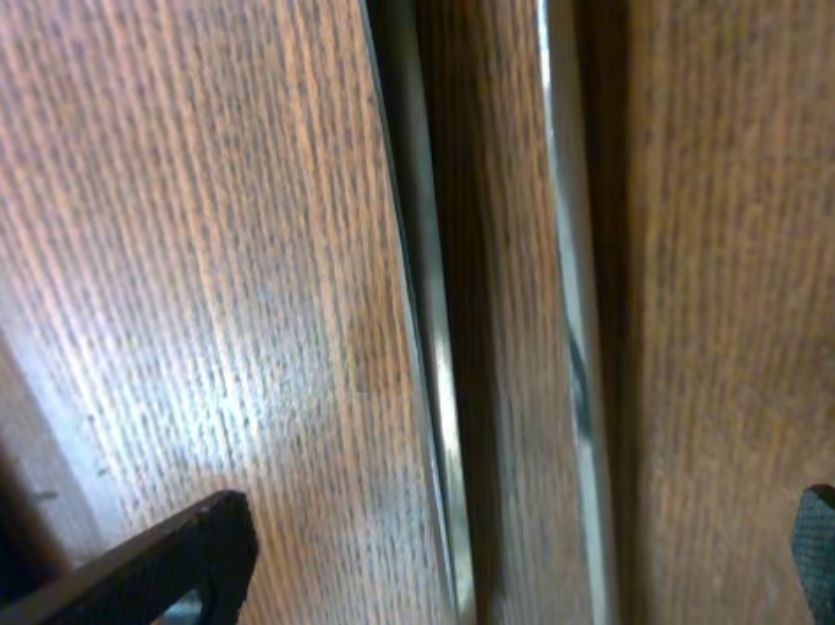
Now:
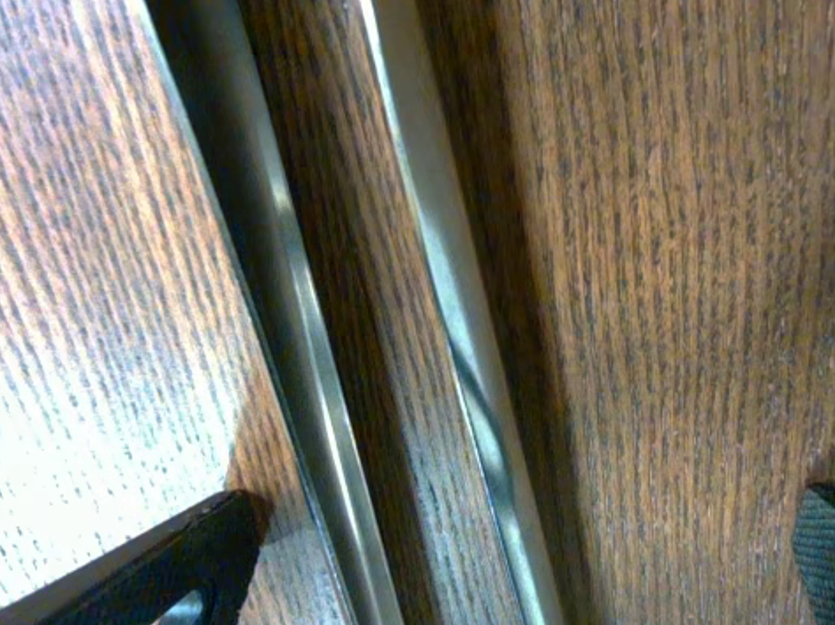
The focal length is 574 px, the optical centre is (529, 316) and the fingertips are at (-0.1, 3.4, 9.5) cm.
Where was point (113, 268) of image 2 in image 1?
[268, 186]
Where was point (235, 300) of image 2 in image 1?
[367, 223]
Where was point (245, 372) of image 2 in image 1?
[366, 286]
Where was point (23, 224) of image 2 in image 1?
[202, 142]
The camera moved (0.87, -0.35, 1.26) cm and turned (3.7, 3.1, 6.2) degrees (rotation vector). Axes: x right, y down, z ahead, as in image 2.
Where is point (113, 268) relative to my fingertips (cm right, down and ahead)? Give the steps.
In image 1: (268, 186)
Lens distortion: small
With the camera's turn undone = (268, 186) rotated by (-3.7, -3.1, -6.2) degrees = (222, 252)
Disparity in x = 222 - 113 = 109 px
Pixels from centre = 222 - 529 = -307 px
Depth = (focal length * move right - pixels from centre * move ahead) / disparity = (574 * 0.87 - (-307) * 1.26) / 109 = (499.38 - (-386.82)) / 109 = 886.2 / 109 = 8.1 cm
Right of the camera = (x - centre x) * depth / focal length = (113 - 529) * 8.1 / 574 = -5.9 cm
Down from the camera = (y - centre y) * depth / focal length = (268 - 316) * 8.1 / 574 = -0.7 cm
Offset = (right, down, depth) - fingertips = (-5.9, -0.7, 8.1) - (-0.1, 3.4, 9.5) = (-5.8, -4.1, -1.4) cm
Would the fingertips close on that exact spot? no
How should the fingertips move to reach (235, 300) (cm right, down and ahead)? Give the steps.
In image 1: (367, 223)
Lens distortion: small
With the camera's turn undone = (367, 223) rotated by (-3.7, -3.1, -6.2) degrees = (327, 279)
Disparity in x = 327 - 235 = 92 px
Pixels from centre = 327 - 529 = -202 px
Depth = (focal length * move right - pixels from centre * move ahead) / disparity = (574 * 0.87 - (-202) * 1.26) / 92 = (499.38 - (-254.52)) / 92 = 753.9 / 92 = 8.2 cm
Right of the camera = (x - centre x) * depth / focal length = (235 - 529) * 8.2 / 574 = -4.2 cm
Down from the camera = (y - centre y) * depth / focal length = (300 - 316) * 8.2 / 574 = -0.2 cm
Offset = (right, down, depth) - fingertips = (-4.2, -0.2, 8.2) - (-0.1, 3.4, 9.5) = (-4.1, -3.6, -1.3) cm
Would the fingertips close on that exact spot? no
